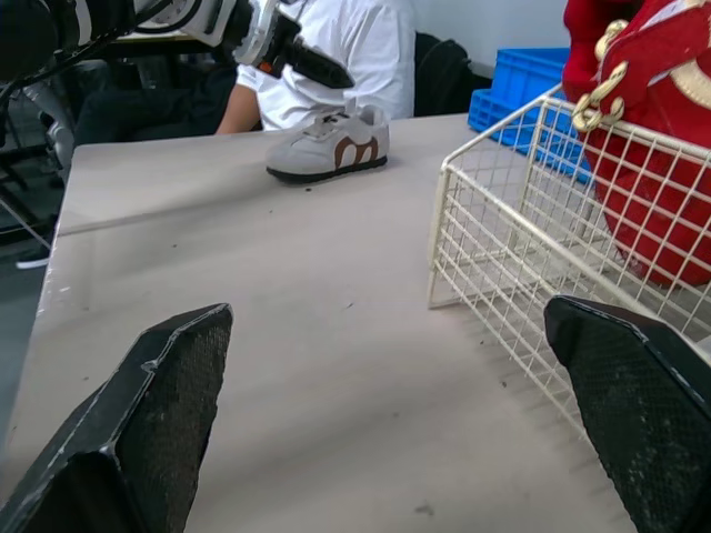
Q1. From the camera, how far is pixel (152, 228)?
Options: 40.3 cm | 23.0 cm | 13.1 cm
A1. 40.3 cm

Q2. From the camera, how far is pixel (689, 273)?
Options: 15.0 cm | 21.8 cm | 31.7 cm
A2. 21.8 cm

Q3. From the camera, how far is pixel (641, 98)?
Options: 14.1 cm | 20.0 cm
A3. 20.0 cm

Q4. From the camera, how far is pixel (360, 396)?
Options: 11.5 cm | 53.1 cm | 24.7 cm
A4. 24.7 cm

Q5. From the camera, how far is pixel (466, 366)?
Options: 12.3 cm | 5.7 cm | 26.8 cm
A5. 26.8 cm

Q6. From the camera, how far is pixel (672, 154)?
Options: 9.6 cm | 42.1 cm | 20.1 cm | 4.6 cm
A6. 20.1 cm

